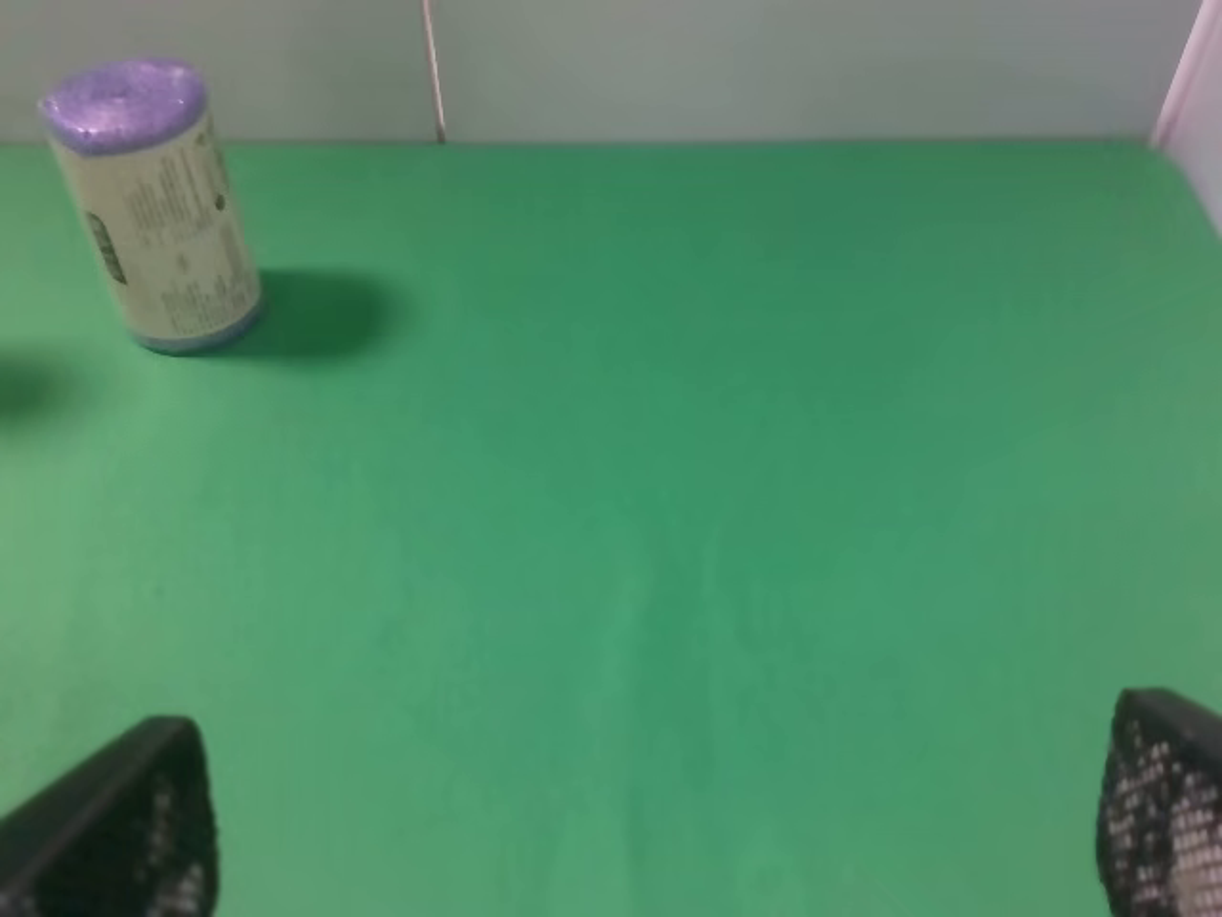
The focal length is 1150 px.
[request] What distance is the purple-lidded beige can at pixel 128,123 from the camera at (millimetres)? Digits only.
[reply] 435
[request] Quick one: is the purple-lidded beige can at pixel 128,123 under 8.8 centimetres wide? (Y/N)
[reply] Y
